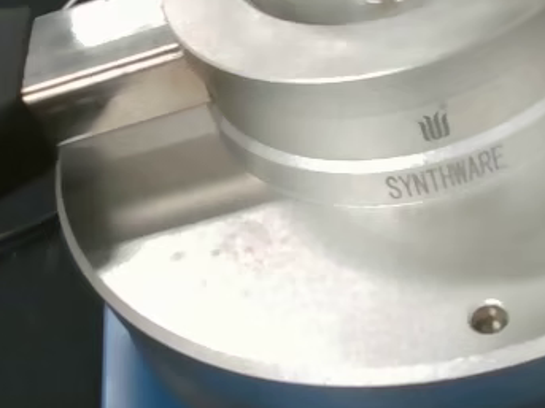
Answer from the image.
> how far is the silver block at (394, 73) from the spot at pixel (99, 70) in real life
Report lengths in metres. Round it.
My estimate is 0.06 m.
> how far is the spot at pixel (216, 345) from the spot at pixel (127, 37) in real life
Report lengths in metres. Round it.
My estimate is 0.06 m.
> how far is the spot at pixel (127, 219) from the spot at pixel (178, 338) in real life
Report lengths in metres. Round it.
My estimate is 0.03 m.
